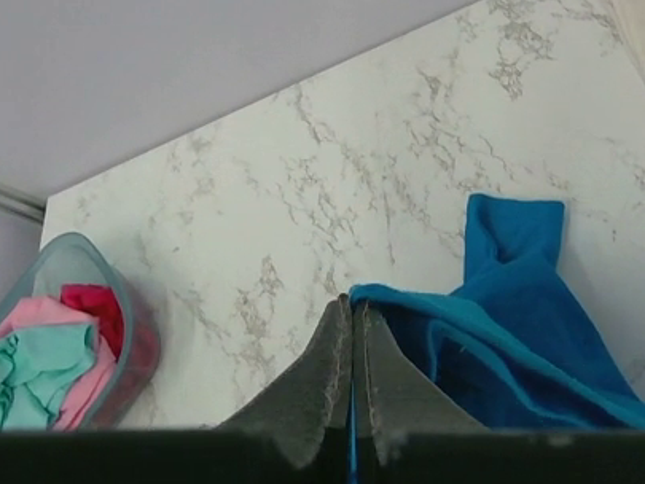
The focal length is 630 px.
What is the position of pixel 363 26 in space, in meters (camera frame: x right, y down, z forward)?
(0.047, -0.241, 0.687)

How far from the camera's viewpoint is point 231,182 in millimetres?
776

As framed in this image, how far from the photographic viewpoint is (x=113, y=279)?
2.349ft

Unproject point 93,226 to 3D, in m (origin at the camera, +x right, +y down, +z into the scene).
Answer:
(-0.325, -0.022, 0.906)

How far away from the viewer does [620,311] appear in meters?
0.473

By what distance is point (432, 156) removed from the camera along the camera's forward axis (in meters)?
0.620

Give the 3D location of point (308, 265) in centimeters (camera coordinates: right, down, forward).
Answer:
(-1.4, 2.4, 66.4)

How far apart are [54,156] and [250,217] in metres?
0.354

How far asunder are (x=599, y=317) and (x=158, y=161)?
61.7 centimetres

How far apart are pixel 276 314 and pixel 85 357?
21.5 cm

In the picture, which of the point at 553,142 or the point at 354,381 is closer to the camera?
the point at 354,381

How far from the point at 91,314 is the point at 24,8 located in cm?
33.5

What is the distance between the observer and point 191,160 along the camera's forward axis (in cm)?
83.3

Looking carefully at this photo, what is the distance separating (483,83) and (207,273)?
378 millimetres

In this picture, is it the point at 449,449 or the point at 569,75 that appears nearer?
the point at 449,449

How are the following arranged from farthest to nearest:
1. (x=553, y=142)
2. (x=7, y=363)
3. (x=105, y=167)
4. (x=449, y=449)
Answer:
1. (x=105, y=167)
2. (x=7, y=363)
3. (x=553, y=142)
4. (x=449, y=449)

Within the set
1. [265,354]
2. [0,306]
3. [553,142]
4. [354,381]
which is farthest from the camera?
[0,306]

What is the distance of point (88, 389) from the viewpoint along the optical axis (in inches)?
26.80

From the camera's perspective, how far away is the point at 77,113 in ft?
2.685

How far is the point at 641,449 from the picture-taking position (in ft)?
0.106

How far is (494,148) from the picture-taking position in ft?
1.918

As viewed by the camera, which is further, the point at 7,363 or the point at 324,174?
the point at 7,363

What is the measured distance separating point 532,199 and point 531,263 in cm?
7.8
